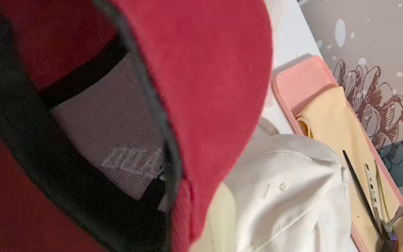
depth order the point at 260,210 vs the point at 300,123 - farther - the point at 300,123
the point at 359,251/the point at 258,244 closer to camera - the point at 258,244
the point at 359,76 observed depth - 0.875m
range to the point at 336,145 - 0.696m
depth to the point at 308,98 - 0.699m
